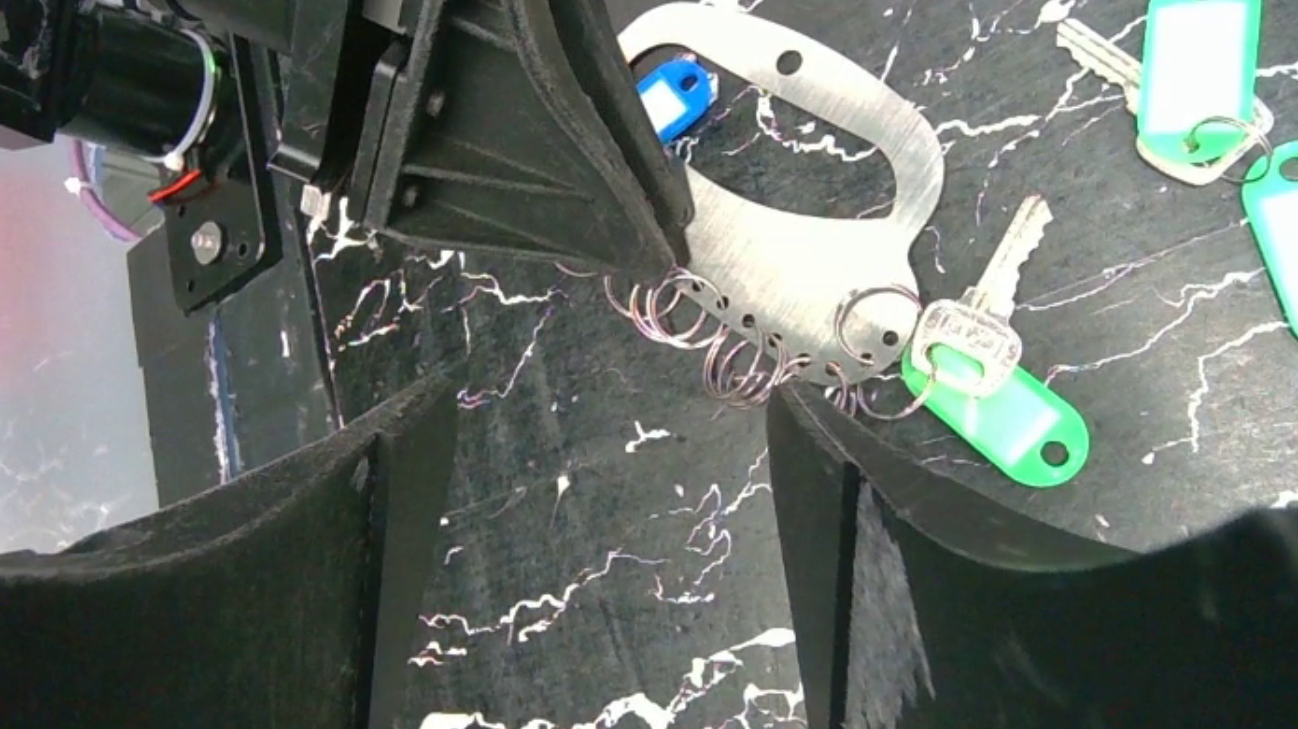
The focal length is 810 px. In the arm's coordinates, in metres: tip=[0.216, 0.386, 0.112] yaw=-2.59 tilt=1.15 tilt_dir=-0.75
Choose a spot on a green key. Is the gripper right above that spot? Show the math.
Green key: pixel (1205, 6)
Going straight down, the gripper lands at: (787, 419)
Offset right in the image ≈ 0.110 m
Offset up in the image ≈ 0.091 m
Image right, in the arm's axes = (cos(yaw), sin(yaw)) = (cos(-2.59), sin(-2.59)) = (-0.852, -0.524)
Image up, in the arm's axes = (-sin(yaw), cos(yaw)) = (0.524, -0.852)
Move = offset right * image right + offset up * image up = 0.110 * (-0.852, -0.524) + 0.091 * (0.524, -0.852) = (-0.046, -0.135) m
Target = tip + move = (0.216, 0.386) + (-0.046, -0.135) = (0.170, 0.251) m
Distance to move = sqrt((-0.046)^2 + (-0.135)^2) = 0.143 m
Lined up (within 0.02 m)? 0.143 >= 0.02, so no
